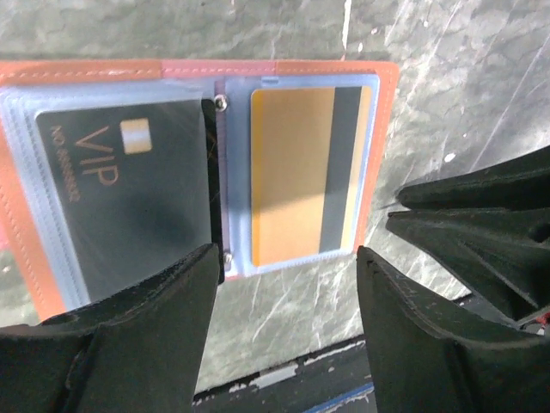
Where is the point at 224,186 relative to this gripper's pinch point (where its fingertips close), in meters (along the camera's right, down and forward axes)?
(-0.025, -0.027, 0.005)

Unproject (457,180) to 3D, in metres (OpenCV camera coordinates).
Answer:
(0.091, -0.013, 0.179)

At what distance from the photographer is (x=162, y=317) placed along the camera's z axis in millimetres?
89

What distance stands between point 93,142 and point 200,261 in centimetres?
5.0

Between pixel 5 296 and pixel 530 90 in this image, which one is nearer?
pixel 5 296

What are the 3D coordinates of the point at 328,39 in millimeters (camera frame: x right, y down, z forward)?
(22, -69, 152)

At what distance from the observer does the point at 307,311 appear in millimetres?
231

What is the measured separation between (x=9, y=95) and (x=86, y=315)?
7.1 centimetres

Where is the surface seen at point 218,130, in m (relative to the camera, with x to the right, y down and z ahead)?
(-0.022, -0.030, 0.147)

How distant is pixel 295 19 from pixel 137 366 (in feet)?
0.425

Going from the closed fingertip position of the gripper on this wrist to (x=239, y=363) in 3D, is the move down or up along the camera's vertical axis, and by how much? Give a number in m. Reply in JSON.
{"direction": "down", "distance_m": 0.078}

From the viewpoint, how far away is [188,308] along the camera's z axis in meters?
0.108

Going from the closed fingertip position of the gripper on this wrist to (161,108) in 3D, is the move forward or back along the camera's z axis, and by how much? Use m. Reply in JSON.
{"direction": "back", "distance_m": 0.025}

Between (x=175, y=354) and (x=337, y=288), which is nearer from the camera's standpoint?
(x=175, y=354)

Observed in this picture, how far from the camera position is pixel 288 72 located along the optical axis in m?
0.149

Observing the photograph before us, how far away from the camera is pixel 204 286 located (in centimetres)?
12.5

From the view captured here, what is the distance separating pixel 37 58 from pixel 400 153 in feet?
0.538

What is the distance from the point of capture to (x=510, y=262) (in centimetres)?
16.2

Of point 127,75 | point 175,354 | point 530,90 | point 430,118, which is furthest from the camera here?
point 530,90

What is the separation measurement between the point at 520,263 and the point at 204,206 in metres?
0.141

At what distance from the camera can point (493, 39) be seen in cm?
18.7

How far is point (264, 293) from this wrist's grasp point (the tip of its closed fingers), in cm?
6.7

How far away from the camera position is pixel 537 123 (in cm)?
23.5

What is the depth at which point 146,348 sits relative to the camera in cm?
7.9

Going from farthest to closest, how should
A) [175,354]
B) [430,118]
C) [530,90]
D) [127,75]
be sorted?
[530,90] > [430,118] > [127,75] > [175,354]

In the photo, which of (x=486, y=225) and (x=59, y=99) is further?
(x=486, y=225)

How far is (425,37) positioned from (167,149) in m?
0.130
